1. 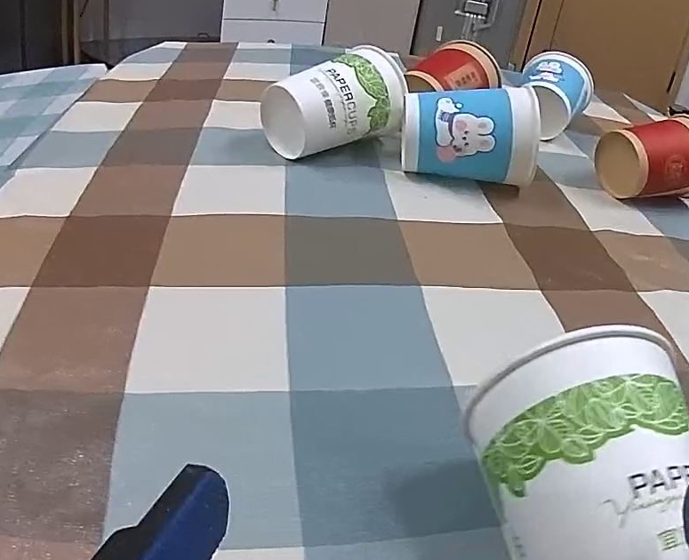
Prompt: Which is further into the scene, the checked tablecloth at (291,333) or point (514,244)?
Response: point (514,244)

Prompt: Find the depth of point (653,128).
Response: 36.5 centimetres

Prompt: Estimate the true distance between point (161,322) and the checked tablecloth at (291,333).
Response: 5.9 centimetres

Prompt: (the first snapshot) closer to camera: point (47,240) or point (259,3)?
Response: point (47,240)

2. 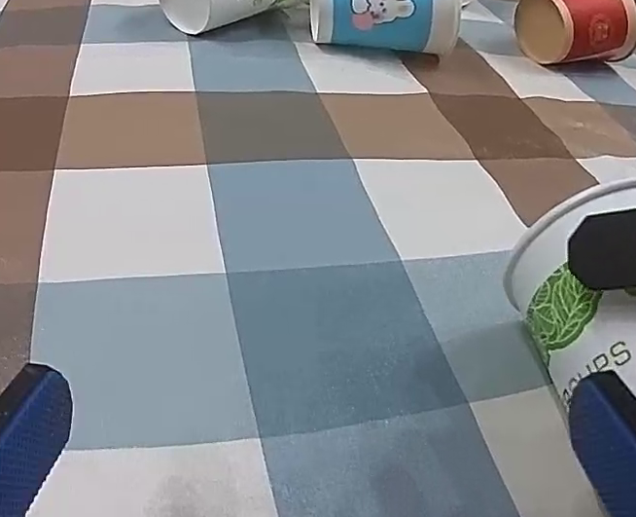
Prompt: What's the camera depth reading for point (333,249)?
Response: 22.5 centimetres

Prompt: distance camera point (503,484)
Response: 16.2 centimetres

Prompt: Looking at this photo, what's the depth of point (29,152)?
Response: 24.0 centimetres

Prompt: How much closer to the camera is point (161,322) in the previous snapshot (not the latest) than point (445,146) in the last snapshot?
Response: 6.0 centimetres

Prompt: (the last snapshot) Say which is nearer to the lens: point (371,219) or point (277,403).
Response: point (277,403)

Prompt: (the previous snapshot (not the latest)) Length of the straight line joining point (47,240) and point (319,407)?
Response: 18.7 centimetres

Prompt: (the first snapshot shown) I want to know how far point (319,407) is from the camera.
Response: 20.4 centimetres

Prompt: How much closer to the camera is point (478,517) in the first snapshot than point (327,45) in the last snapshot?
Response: 19.5 centimetres

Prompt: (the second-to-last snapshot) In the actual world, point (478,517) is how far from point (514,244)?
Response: 18.3 centimetres

